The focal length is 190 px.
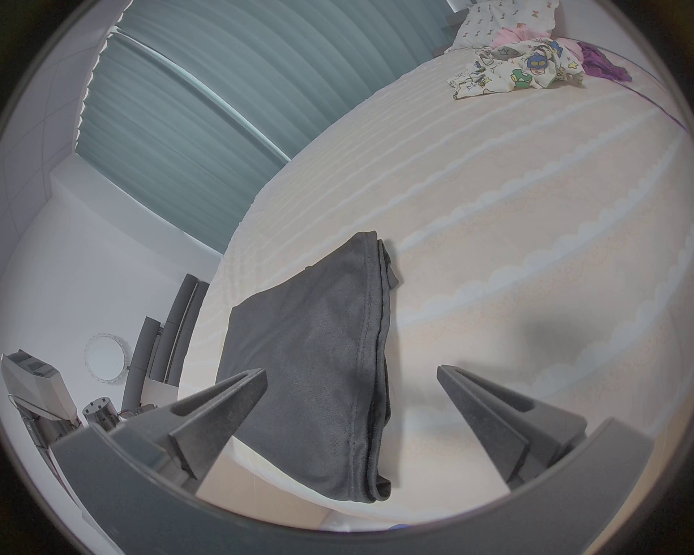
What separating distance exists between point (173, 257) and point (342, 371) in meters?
2.447

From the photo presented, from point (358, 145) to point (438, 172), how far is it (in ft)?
1.039

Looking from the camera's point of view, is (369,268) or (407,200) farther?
(407,200)

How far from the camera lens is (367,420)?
0.361ft

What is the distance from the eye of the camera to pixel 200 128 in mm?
1025

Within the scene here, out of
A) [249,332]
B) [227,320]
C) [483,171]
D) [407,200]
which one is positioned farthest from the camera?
[227,320]

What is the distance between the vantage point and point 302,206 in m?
0.436

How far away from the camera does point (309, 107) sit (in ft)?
3.531

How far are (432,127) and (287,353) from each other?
0.412 meters

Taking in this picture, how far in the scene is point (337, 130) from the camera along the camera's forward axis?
72.7 centimetres

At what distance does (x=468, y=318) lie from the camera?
0.116 m

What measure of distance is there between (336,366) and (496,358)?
0.118 meters

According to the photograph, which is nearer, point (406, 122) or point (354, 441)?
point (354, 441)

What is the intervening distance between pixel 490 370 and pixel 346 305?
12.4 centimetres

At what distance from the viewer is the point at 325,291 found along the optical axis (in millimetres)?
197

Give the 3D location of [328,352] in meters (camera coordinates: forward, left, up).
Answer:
(0.159, 0.016, -0.066)

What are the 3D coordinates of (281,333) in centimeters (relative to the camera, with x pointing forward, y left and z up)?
(21.2, 7.8, -6.6)

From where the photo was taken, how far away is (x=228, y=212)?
1.733m

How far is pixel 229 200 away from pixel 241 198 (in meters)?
0.137

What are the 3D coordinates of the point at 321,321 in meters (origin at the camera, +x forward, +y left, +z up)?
(0.181, 0.025, -0.043)

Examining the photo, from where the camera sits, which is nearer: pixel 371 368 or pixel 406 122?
pixel 371 368

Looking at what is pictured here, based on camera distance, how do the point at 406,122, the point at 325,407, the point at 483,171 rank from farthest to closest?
the point at 406,122
the point at 483,171
the point at 325,407

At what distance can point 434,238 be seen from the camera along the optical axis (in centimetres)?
16.5
